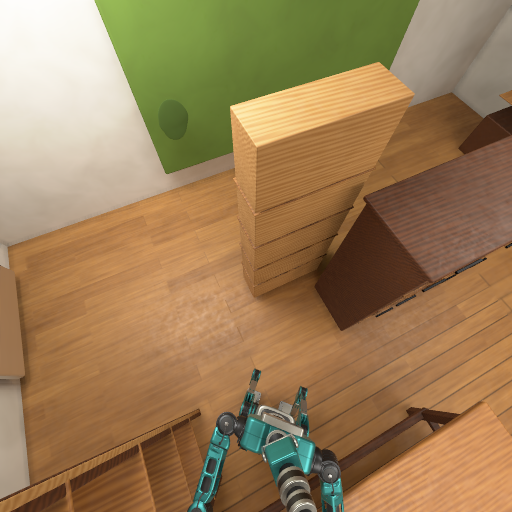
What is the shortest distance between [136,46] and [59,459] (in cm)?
296.5

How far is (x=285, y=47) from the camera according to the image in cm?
217.5

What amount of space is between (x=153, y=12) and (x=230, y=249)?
6.074ft

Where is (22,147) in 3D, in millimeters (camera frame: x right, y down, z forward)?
(-1781, -828, 2048)

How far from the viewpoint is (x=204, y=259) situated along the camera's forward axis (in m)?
2.719

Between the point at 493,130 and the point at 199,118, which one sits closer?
the point at 199,118

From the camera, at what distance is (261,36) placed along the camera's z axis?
202.5 cm

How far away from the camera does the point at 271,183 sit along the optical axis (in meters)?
1.140

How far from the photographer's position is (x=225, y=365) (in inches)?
90.27

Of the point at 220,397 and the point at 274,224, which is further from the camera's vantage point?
the point at 220,397

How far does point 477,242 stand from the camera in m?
1.259

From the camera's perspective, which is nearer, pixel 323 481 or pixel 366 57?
pixel 323 481

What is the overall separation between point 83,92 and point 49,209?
125.0cm

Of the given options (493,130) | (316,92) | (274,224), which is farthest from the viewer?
(493,130)

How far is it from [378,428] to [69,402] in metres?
2.469

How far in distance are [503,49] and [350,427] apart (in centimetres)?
457.9

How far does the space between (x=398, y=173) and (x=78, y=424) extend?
13.255ft

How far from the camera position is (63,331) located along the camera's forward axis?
239.6 centimetres

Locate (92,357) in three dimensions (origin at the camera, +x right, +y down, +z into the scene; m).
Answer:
(-1.405, 0.872, 2.306)

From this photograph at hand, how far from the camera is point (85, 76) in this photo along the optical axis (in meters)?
1.853

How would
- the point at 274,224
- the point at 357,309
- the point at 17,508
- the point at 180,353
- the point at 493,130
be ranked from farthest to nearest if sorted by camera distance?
the point at 493,130
the point at 180,353
the point at 357,309
the point at 274,224
the point at 17,508

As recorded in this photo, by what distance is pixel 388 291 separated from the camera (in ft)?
5.019

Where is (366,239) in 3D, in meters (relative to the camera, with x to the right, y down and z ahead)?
(0.629, -0.094, 1.528)
